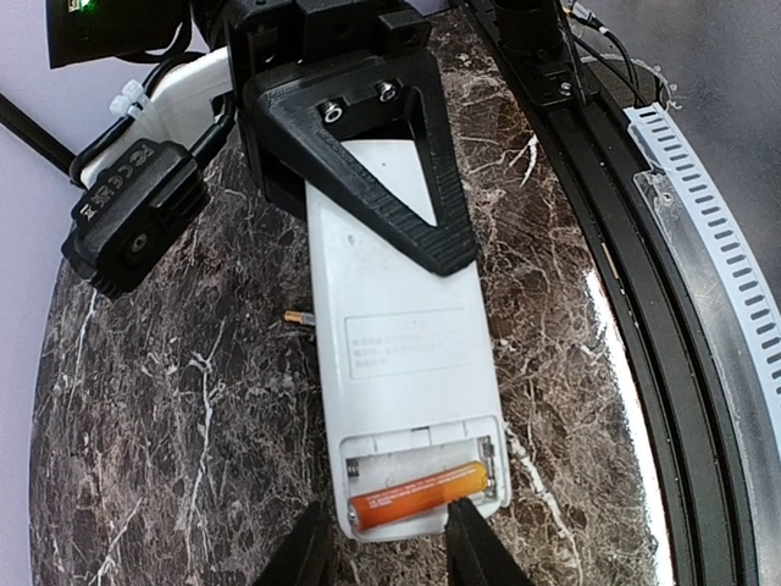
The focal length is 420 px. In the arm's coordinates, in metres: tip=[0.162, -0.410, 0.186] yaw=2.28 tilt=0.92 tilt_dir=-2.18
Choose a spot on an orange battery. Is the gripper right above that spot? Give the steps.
Orange battery: at (403, 501)
Where the gripper would land: (409, 512)
Gap right in the picture ≈ -0.001 m
Gap up in the picture ≈ 0.003 m
Picture right, in the arm's axes = (cos(yaw), sin(yaw)) = (cos(2.28), sin(2.28)) = (-0.651, 0.759)
Picture up, in the arm's axes = (-sin(yaw), cos(yaw)) = (-0.759, -0.651)
Move = gap right × picture right + gap up × picture up = -0.001 × (-0.651, 0.759) + 0.003 × (-0.759, -0.651) = (-0.002, -0.003) m
Goal = tip + move = (0.162, -0.410) + (-0.002, -0.003) = (0.160, -0.413) m
Distance to move = √((-0.002)² + (-0.003)²) = 0.004 m
Lined up (within 0.02 m)? 0.004 < 0.02, so yes
